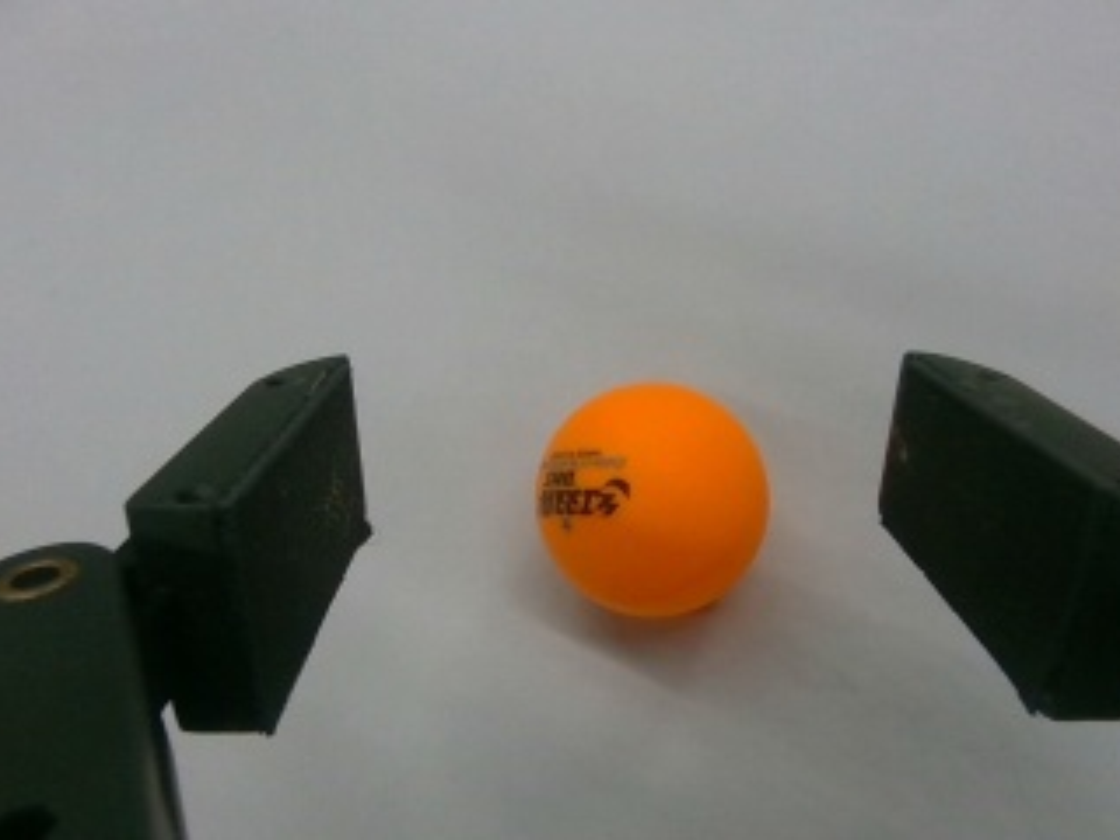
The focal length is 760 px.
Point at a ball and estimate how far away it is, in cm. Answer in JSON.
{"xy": [652, 502], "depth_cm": 11.3}
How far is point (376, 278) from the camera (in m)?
0.197
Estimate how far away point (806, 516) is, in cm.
14.7
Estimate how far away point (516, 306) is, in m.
0.185
